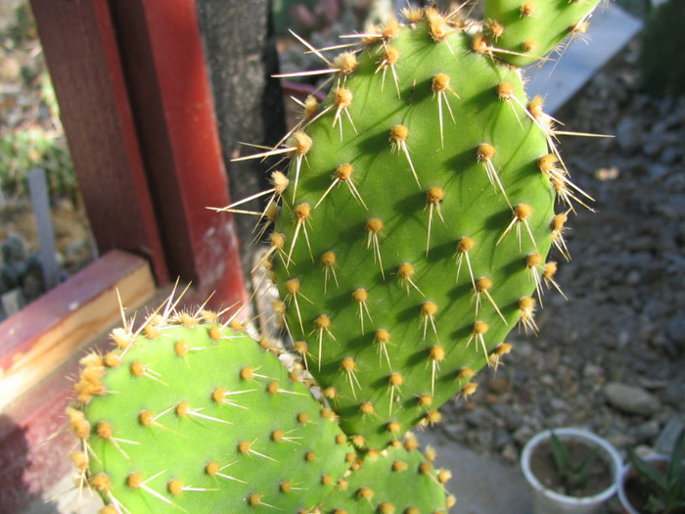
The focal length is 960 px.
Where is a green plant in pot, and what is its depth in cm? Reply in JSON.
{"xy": [572, 466], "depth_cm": 69.2}
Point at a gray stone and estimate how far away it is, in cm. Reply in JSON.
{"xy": [631, 398], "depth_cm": 77.2}
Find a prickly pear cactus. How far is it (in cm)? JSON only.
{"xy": [416, 223], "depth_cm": 42.5}
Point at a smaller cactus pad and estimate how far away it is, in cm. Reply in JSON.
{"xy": [202, 426], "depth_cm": 41.1}
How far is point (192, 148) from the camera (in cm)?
68.5
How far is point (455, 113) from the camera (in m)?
0.403
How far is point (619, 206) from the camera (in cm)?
103.6
